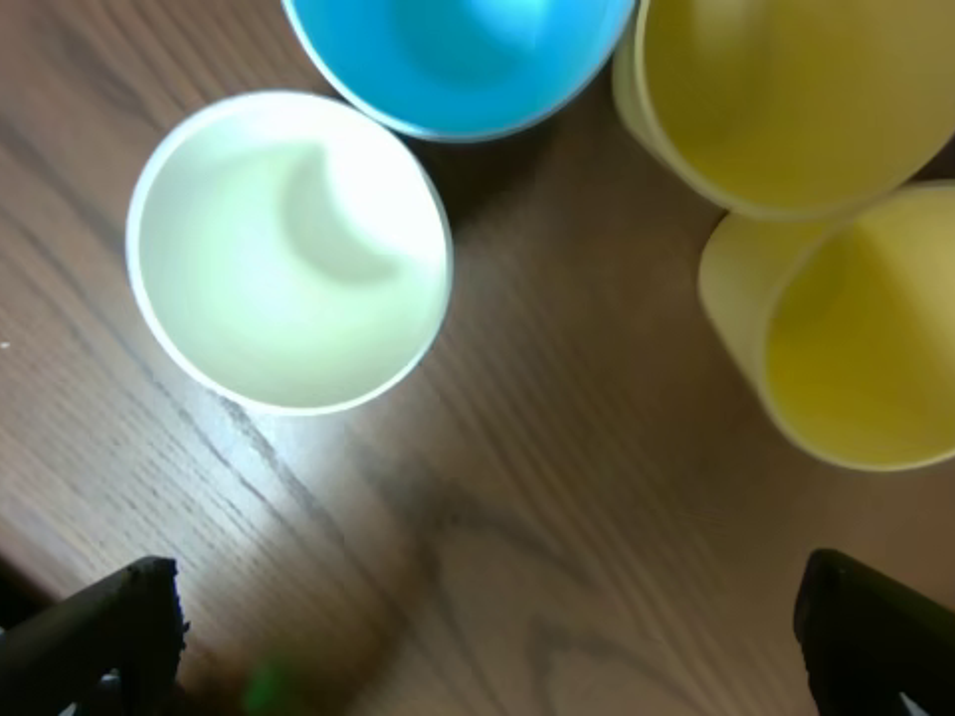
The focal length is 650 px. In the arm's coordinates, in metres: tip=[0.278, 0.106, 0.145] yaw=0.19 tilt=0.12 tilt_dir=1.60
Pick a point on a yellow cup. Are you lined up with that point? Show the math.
Yellow cup: pixel (894, 311)
Where the gripper would land: (466, 309)
Gap right in the image ~ 0.138 m
Gap up in the image ~ 0.012 m
Image right, in the arm's axes = (cos(yaw), sin(yaw)) = (cos(0.19), sin(0.19)) = (0.982, 0.189)
Image up, in the arm's axes = (-sin(yaw), cos(yaw)) = (-0.189, 0.982)
Move = gap right * image right + gap up * image up = 0.138 * (0.982, 0.189) + 0.012 * (-0.189, 0.982) = (0.133, 0.038) m
Goal = tip + move = (0.278, 0.106) + (0.133, 0.038) = (0.411, 0.144) m
Length of the move = sqrt(0.133**2 + 0.038**2) = 0.138 m
Lined up (within 0.02 m)? 0.138 >= 0.02, so no
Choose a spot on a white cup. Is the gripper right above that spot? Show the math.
White cup: pixel (293, 251)
Where the gripper would land: (466, 309)
Gap right in the image ~ -0.063 m
Gap up in the image ~ 0.022 m
Image right, in the arm's axes = (cos(yaw), sin(yaw)) = (cos(0.19), sin(0.19)) = (0.982, 0.189)
Image up, in the arm's axes = (-sin(yaw), cos(yaw)) = (-0.189, 0.982)
Move = gap right * image right + gap up * image up = -0.063 * (0.982, 0.189) + 0.022 * (-0.189, 0.982) = (-0.066, 0.010) m
Goal = tip + move = (0.278, 0.106) + (-0.066, 0.010) = (0.212, 0.116) m
Length of the move = sqrt((-0.066)**2 + 0.010**2) = 0.067 m
Lined up (within 0.02 m)? 0.067 >= 0.02, so no
